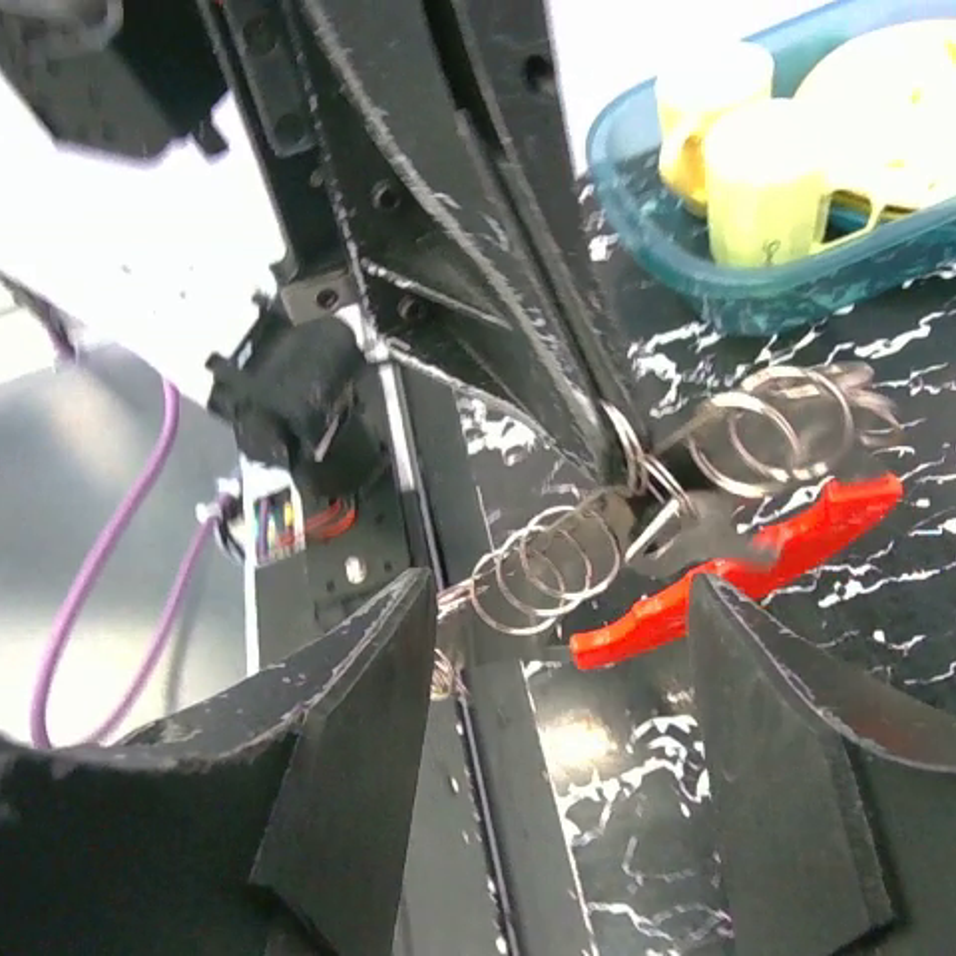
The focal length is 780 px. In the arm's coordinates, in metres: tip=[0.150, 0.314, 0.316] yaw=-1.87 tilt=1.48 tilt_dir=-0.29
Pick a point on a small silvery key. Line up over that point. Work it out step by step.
Small silvery key: pixel (666, 526)
Going straight down, the gripper lands at: (685, 859)
Gap right in the picture: about 0.021 m (as if seen from straight overhead; perspective puts the point's pixel left of the landing spot)
Gap up in the picture: about 0.015 m
Picture right, in the arm's axes = (cos(yaw), sin(yaw)) = (cos(-1.87), sin(-1.87)) = (-0.295, -0.956)
Picture up, in the arm's axes = (-sin(yaw), cos(yaw)) = (0.956, -0.295)
Move = gap right * picture right + gap up * picture up = 0.021 * (-0.295, -0.956) + 0.015 * (0.956, -0.295) = (0.008, -0.025) m
Target = tip + move = (0.150, 0.314) + (0.008, -0.025) = (0.158, 0.289) m
Distance to move = sqrt(0.008^2 + (-0.025)^2) = 0.026 m
Lined up before moving (within 0.02 m)? 0.026 >= 0.02, so no
